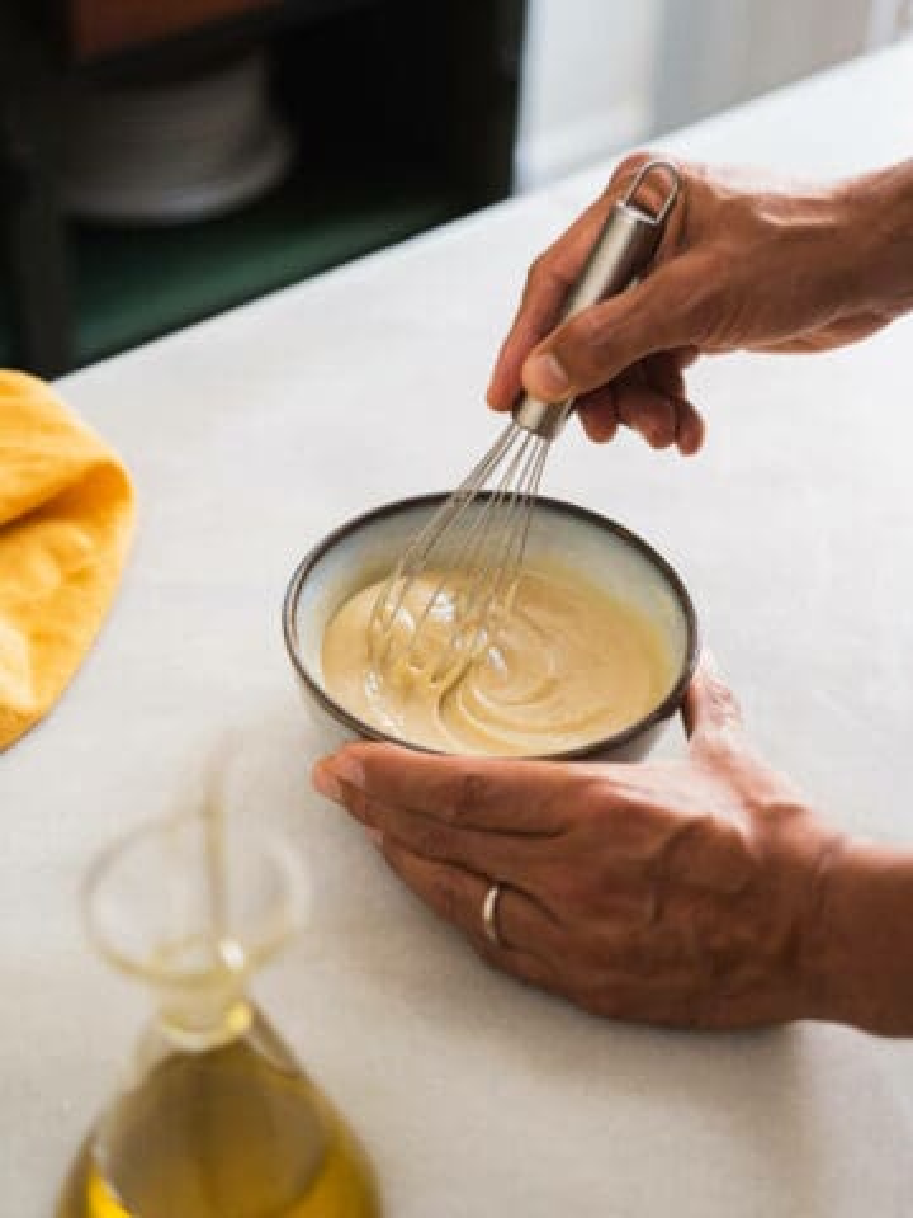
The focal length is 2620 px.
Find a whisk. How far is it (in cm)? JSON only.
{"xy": [500, 491], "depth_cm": 89.1}
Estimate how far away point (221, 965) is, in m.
0.63
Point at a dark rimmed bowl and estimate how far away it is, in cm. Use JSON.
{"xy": [546, 541], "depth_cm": 89.9}
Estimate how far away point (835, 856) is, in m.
0.78
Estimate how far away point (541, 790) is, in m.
0.78
